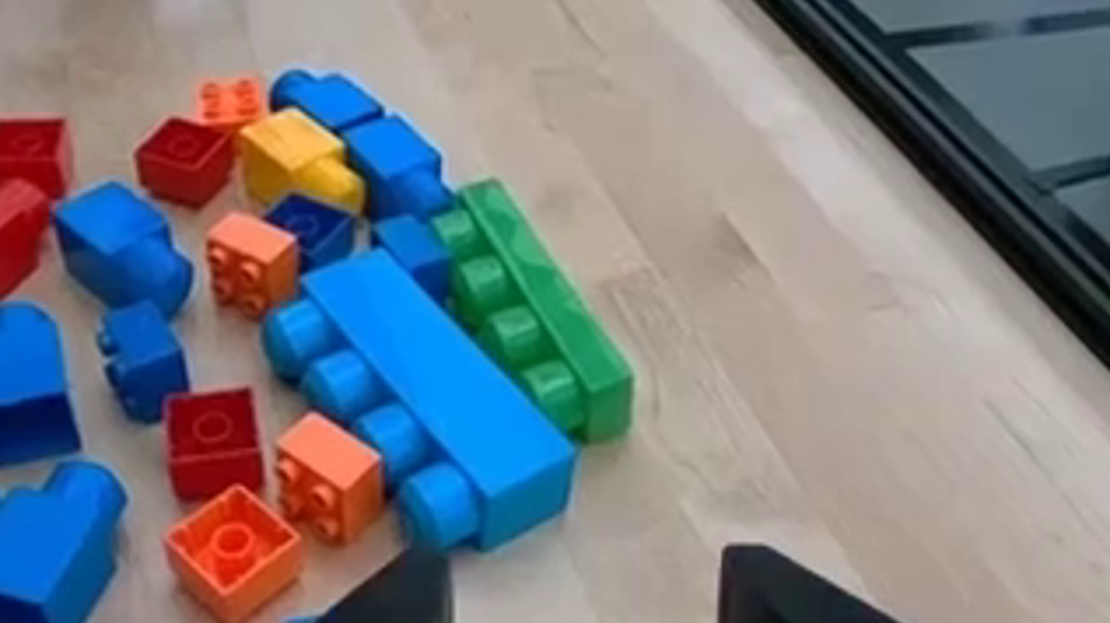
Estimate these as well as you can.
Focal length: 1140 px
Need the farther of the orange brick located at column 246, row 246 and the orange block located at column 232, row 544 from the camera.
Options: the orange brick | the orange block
the orange brick
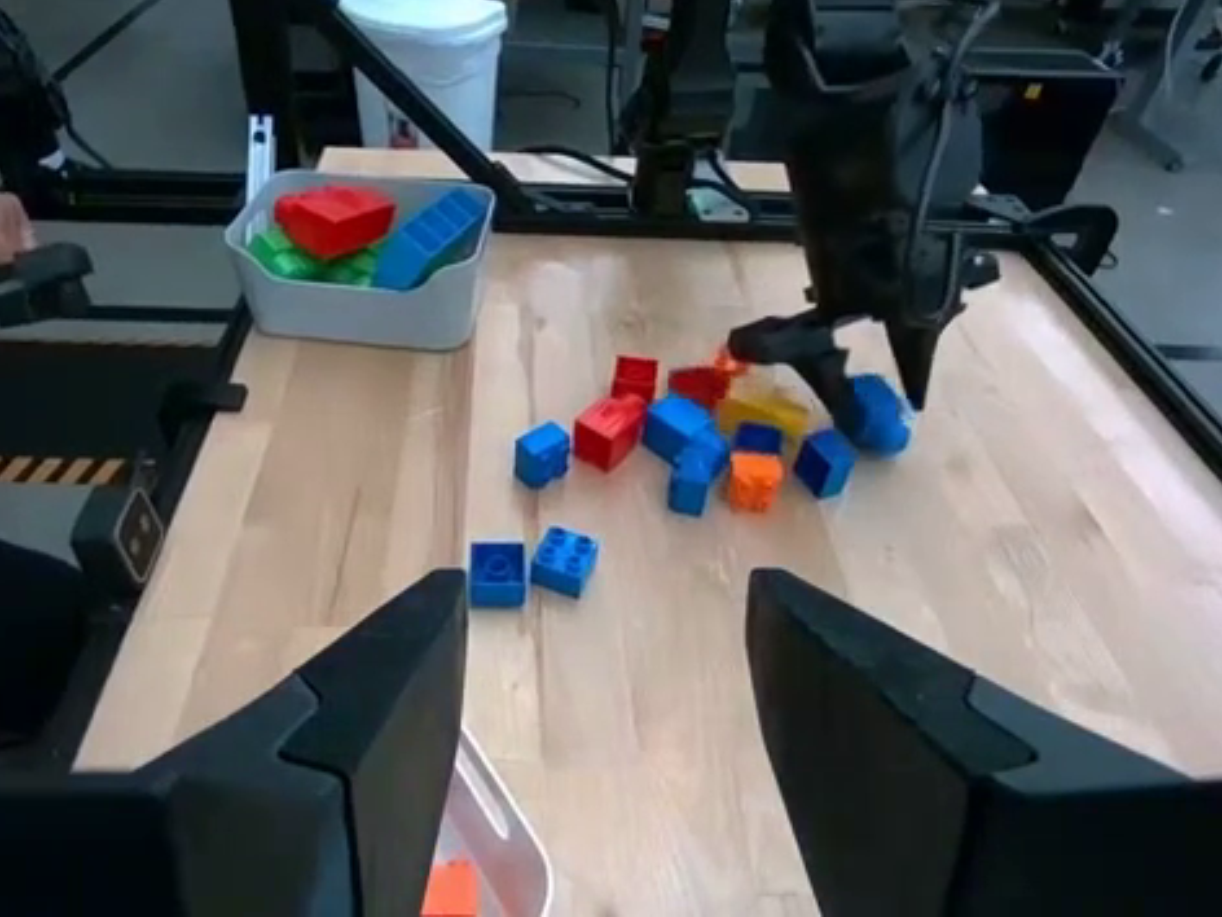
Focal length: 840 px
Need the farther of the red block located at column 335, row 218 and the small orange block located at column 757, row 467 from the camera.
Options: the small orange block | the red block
the red block
